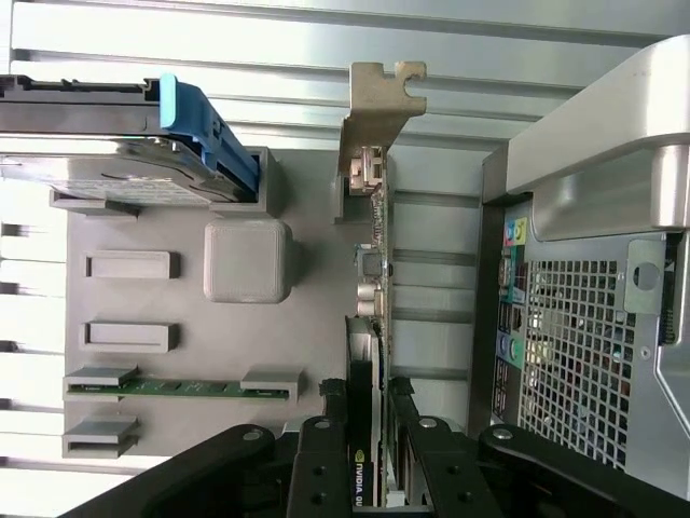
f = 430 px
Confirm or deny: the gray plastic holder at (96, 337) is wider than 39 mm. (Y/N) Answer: N
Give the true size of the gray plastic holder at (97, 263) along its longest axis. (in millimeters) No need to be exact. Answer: I make the gray plastic holder at (97, 263) about 61 mm.
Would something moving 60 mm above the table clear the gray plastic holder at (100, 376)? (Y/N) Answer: Y
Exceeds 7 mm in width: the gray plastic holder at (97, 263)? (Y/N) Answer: Y
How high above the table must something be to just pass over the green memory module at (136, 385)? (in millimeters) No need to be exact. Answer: It reaches 21 mm.
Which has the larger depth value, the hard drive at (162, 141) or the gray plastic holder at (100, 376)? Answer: The gray plastic holder.
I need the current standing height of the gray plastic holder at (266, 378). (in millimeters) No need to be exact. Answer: It stands 21 mm high.
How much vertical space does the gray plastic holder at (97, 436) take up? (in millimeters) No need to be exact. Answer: It's 23 mm tall.
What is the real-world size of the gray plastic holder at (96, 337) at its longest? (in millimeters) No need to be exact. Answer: I'd guess 62 mm.
